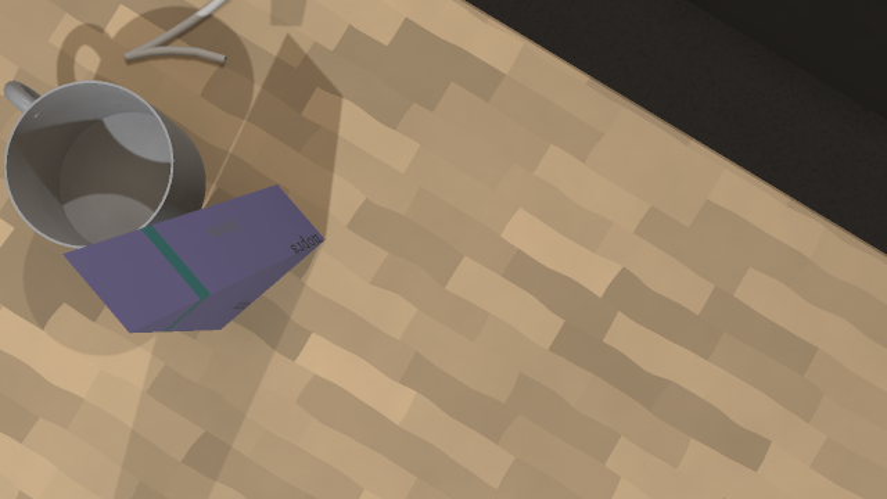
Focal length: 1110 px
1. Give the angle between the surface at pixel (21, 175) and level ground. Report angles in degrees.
90
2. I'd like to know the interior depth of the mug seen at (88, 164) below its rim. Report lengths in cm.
7.8
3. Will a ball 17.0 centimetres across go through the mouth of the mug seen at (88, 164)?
no
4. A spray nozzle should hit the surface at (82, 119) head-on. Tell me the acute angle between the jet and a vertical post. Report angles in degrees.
89
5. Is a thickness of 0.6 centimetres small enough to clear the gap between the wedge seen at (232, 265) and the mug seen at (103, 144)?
yes
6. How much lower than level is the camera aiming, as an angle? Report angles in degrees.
86
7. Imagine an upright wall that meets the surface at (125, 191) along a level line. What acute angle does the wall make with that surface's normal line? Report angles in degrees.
0
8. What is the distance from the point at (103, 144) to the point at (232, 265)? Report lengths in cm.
15.2
